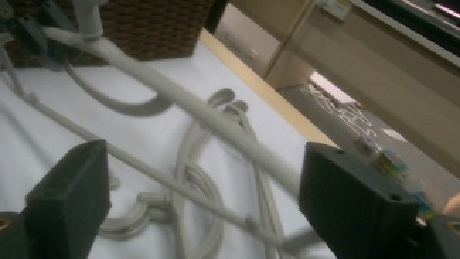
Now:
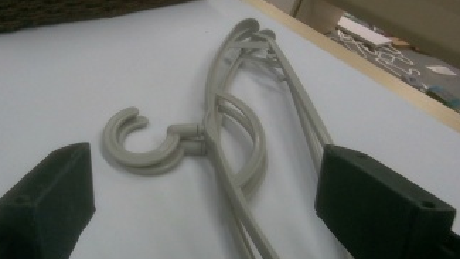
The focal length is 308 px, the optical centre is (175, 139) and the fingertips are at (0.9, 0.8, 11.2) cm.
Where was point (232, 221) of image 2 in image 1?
out of view
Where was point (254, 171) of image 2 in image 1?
[209, 249]
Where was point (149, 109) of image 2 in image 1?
[123, 172]
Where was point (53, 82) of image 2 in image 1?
[34, 130]
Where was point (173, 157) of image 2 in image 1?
[139, 223]
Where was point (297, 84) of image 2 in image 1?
[260, 156]
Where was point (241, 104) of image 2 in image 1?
[206, 176]
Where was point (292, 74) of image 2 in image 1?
[257, 147]
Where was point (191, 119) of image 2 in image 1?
[160, 190]
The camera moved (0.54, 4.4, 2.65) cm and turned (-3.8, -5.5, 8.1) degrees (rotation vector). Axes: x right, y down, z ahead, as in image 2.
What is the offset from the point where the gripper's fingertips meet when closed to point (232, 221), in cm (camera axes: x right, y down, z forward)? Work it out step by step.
Same point in image 1: out of view, so can't triangulate
Depth ≈ 22.1 cm
Right of the camera = (x - centre x) × depth / focal length = (232 - 175) × 22.1 / 308 = 4.1 cm
Down from the camera = (y - centre y) × depth / focal length = (221 - 139) × 22.1 / 308 = 5.9 cm
From the fingertips = (right, down, depth) - fingertips = (4.1, 5.9, 22.1) - (0.9, 0.8, 11.2) = (3.2, 5.1, 10.9) cm
Between the fingers? no
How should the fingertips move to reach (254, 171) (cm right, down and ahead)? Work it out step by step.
Same point in image 1: (209, 249)
Lens distortion: small
With the camera's turn undone = (209, 249) rotated by (3.8, 5.5, -8.1) degrees = (252, 220)
Shift in y = 220 - 171 = 49 px
Pixels from centre = 220 - 139 = 81 px
Depth = (focal length × move down - pixels from centre × move ahead) / shift = (308 × 4.4 - 81 × 2.65) / 49 = (1355.2 - 214.65) / 49 = 1140.55 / 49 = 23.3 cm
Right of the camera = (x - centre x) × depth / focal length = (254 - 175) × 23.3 / 308 = 6.0 cm
Down from the camera = (y - centre y) × depth / focal length = (171 - 139) × 23.3 / 308 = 2.4 cm
From the fingertips = (right, down, depth) - fingertips = (6.0, 2.4, 23.3) - (0.9, 0.8, 11.2) = (5.1, 1.6, 12.1) cm
Between the fingers? no
